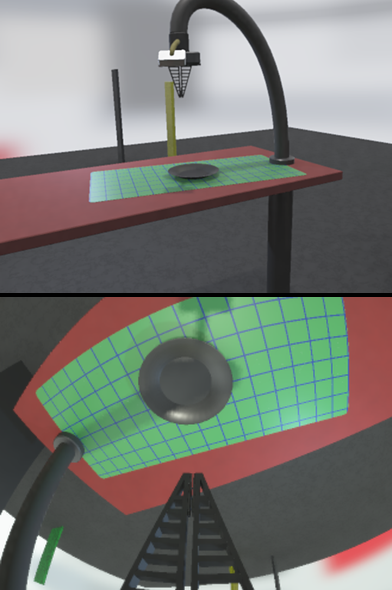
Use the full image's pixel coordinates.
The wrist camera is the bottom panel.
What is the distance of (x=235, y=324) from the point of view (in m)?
0.29

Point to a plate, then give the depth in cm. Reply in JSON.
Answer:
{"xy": [185, 380], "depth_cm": 35.2}

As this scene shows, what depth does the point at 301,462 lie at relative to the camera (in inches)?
57.52

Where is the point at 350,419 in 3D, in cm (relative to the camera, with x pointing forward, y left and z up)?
(37.7, -35.5, 6.2)

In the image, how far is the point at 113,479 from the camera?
0.54 meters

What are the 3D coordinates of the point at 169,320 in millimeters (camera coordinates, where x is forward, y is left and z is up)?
(288, 45, 200)

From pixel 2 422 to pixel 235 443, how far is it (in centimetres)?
125.8

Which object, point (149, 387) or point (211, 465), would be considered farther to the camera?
point (211, 465)

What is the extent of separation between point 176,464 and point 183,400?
0.572 ft

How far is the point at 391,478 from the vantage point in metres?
1.57

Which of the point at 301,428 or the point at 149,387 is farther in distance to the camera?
the point at 301,428

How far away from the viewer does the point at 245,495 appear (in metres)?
1.74

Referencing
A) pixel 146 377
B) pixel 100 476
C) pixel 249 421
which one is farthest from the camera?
pixel 100 476

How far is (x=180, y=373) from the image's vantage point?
34.4cm

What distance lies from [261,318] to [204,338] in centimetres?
10.1

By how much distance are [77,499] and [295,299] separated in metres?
2.42

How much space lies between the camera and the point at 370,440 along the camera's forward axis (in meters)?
1.28

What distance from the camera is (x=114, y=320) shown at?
286mm
